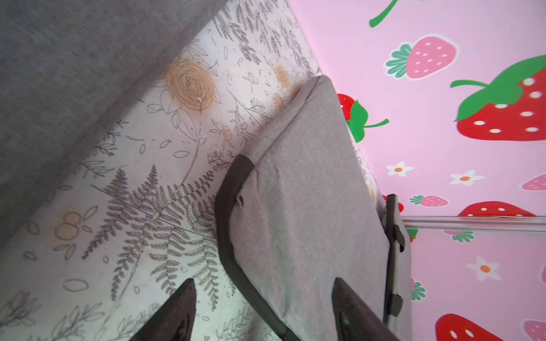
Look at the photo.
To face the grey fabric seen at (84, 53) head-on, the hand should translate 8.3 centimetres left and 9.6 centimetres up.
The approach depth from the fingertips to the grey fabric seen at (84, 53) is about 3.8 centimetres.
